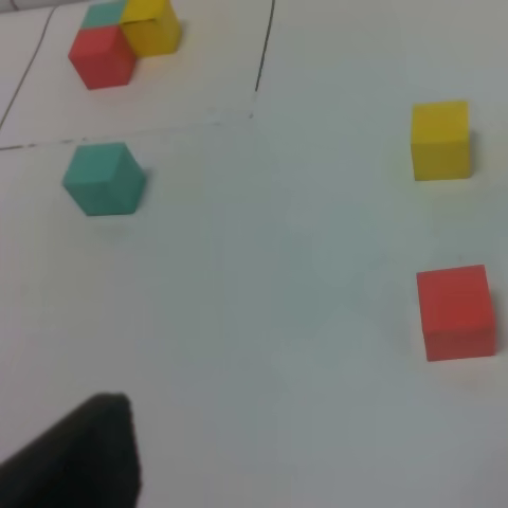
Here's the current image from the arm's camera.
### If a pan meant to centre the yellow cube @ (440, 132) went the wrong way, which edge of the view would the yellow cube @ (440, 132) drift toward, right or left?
right

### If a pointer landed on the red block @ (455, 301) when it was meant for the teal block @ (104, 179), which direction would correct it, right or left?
left

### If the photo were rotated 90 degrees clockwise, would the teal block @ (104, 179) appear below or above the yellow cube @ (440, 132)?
above

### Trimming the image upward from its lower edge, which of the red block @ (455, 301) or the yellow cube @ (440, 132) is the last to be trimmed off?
the yellow cube

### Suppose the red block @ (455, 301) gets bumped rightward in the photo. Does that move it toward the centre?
no

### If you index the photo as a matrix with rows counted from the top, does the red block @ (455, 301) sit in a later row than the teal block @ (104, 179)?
yes

